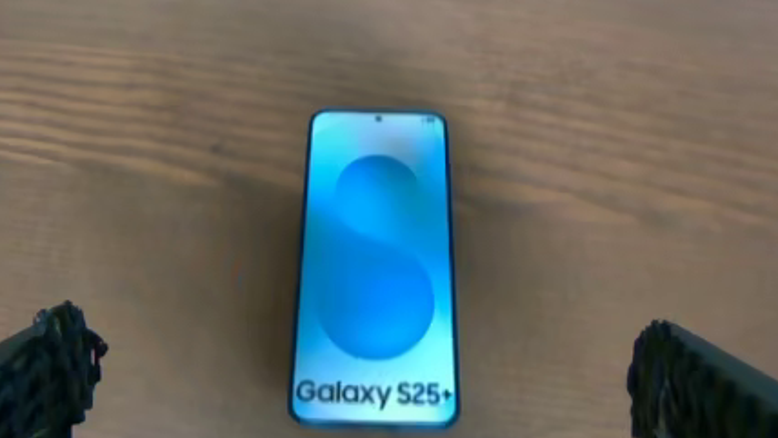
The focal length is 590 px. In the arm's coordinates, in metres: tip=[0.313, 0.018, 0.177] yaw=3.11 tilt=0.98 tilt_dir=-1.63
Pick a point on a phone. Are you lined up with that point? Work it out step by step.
Phone: at (380, 255)
Going straight down, the gripper lands at: (341, 435)
Offset right in the image: about 0.018 m
Offset up in the image: about 0.079 m
Image right, in the arm's axes = (cos(yaw), sin(yaw)) = (cos(3.11), sin(3.11)) = (-1.000, 0.032)
Image up, in the arm's axes = (-sin(yaw), cos(yaw)) = (-0.032, -1.000)
Move = offset right * image right + offset up * image up = 0.018 * (-1.000, 0.032) + 0.079 * (-0.032, -1.000) = (-0.021, -0.078) m
Goal = tip + move = (0.313, 0.018) + (-0.021, -0.078) = (0.292, -0.060) m
Distance to move = sqrt((-0.021)^2 + (-0.078)^2) = 0.081 m
Lined up (within 0.02 m)? 0.081 >= 0.02, so no
